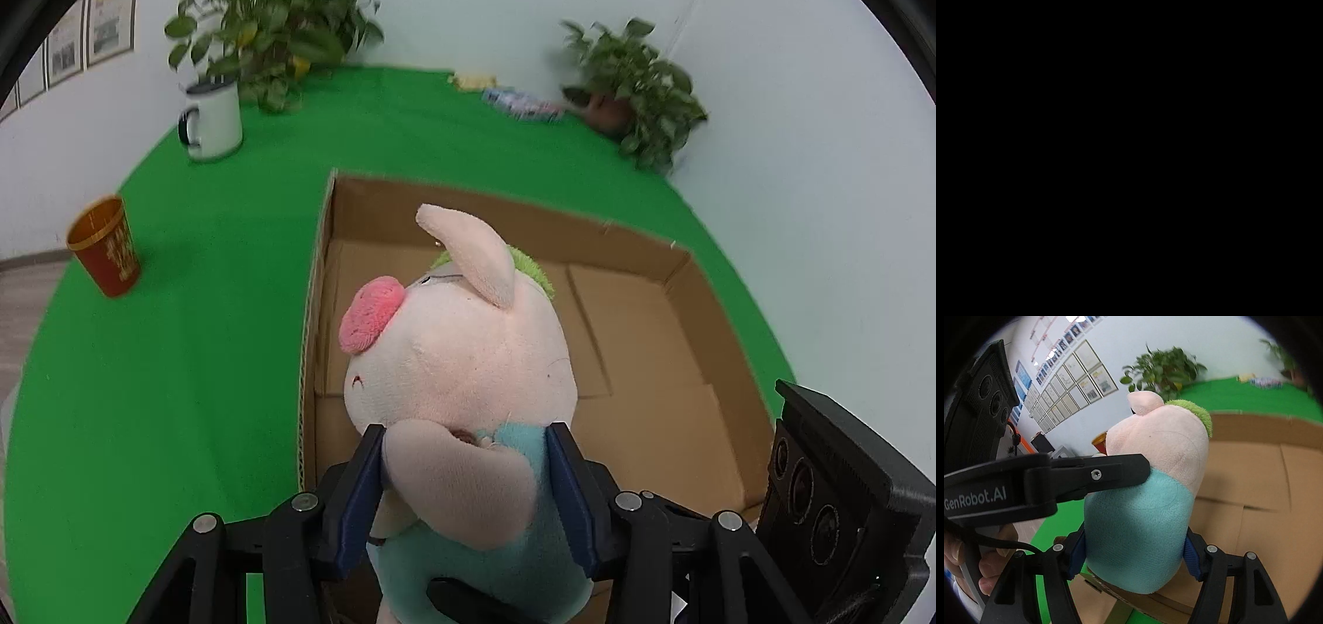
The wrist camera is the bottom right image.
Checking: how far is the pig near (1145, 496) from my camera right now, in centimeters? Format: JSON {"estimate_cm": 8.6}
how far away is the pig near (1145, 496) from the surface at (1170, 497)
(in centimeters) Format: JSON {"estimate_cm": 1.6}
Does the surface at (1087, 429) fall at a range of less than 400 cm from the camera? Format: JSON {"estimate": true}
